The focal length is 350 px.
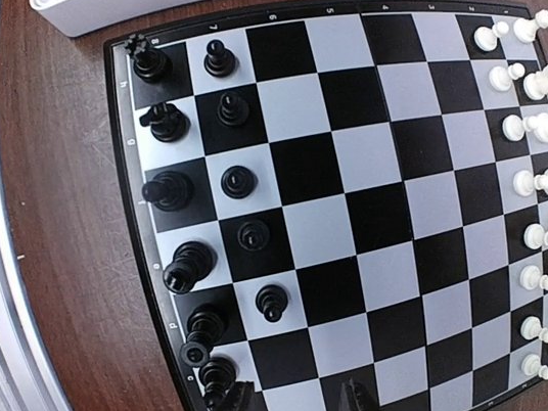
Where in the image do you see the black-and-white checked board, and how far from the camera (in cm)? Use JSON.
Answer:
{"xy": [349, 196], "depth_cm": 16.9}

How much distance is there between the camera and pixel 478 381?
0.577ft

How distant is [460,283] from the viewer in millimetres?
173

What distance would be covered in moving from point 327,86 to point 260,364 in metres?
0.147

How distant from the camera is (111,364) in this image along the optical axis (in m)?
0.180

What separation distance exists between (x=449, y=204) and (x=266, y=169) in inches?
3.93

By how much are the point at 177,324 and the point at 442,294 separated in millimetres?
143

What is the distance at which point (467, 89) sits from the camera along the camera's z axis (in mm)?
171

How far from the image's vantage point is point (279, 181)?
16.7 cm

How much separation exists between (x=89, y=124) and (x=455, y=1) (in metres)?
0.233

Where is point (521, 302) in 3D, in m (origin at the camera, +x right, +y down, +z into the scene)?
(0.157, 0.061, 0.176)

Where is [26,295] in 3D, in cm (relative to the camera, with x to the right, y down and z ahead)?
(-15.8, 5.6, 17.7)

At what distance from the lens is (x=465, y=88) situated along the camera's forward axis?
0.171 metres

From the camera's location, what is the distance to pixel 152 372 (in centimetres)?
18.2

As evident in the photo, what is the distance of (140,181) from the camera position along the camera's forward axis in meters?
0.164
